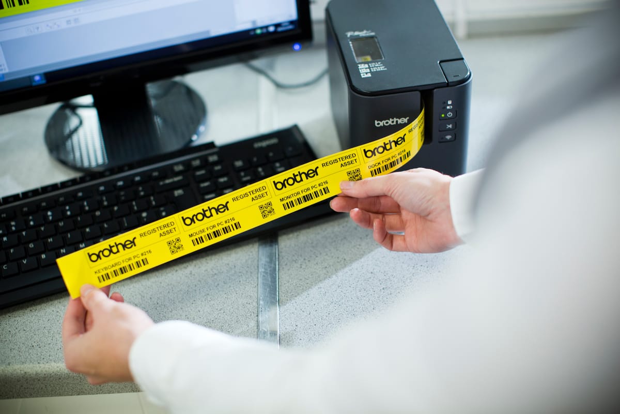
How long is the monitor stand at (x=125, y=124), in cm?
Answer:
In the real world, the longest dimension of the monitor stand at (x=125, y=124) is about 19.3 centimeters.
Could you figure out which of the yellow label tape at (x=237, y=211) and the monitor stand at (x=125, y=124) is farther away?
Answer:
Of the two, the yellow label tape at (x=237, y=211) and the monitor stand at (x=125, y=124), the farther is the monitor stand.
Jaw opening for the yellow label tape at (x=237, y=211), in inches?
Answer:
The yellow label tape at (x=237, y=211) has a width of 1.5 inches.
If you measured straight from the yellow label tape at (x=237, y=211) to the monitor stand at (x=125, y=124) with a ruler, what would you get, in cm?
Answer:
As the crow flies, the yellow label tape at (x=237, y=211) to the monitor stand at (x=125, y=124) is 25.7 centimeters.
